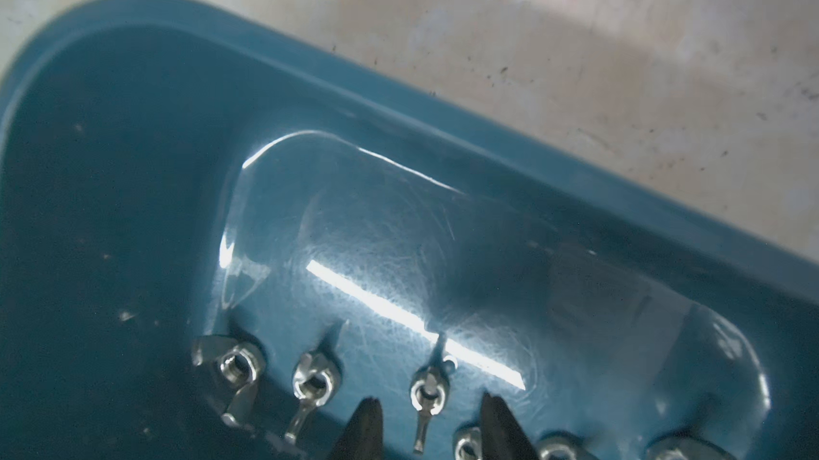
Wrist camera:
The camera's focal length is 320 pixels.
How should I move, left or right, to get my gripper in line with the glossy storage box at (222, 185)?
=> left
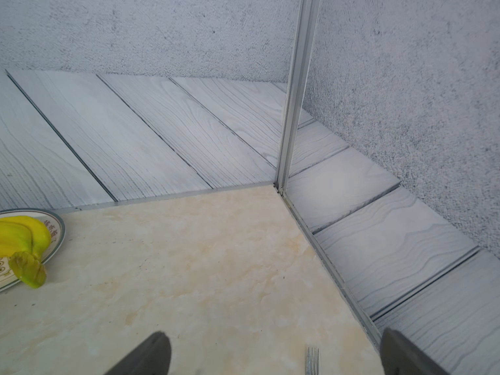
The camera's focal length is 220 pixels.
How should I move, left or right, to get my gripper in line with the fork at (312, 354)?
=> right
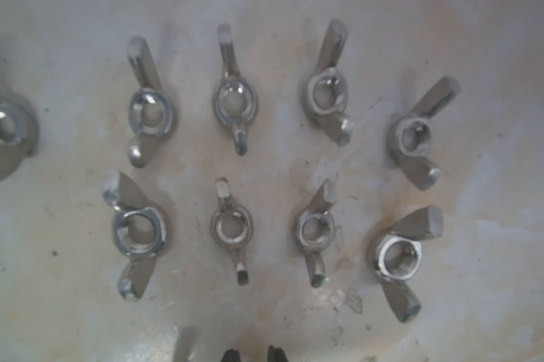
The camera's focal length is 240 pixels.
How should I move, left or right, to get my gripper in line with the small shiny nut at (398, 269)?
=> right
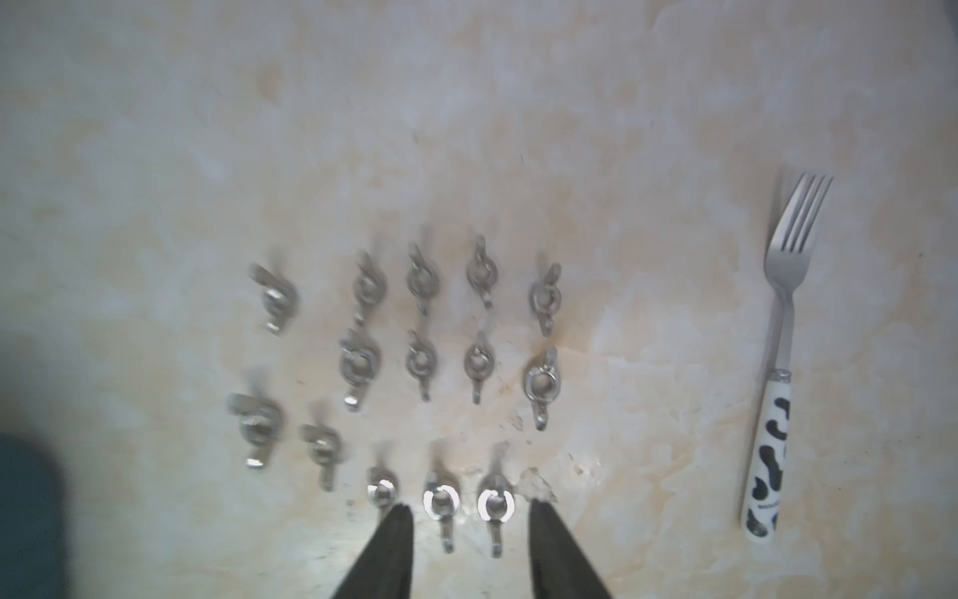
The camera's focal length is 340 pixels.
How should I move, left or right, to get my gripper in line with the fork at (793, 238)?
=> right
